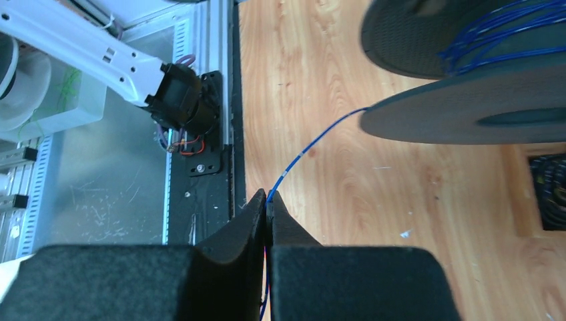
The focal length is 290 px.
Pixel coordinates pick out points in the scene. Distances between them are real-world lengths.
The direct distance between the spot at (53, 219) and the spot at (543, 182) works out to 81.4 cm.
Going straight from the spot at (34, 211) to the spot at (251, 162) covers 52.2 cm.
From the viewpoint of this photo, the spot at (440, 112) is 15.2 cm away.
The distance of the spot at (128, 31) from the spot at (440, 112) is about 75.0 cm.
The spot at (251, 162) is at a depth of 47.9 cm.
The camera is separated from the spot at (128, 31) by 68.3 cm.
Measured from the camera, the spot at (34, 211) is 62.2 cm away.
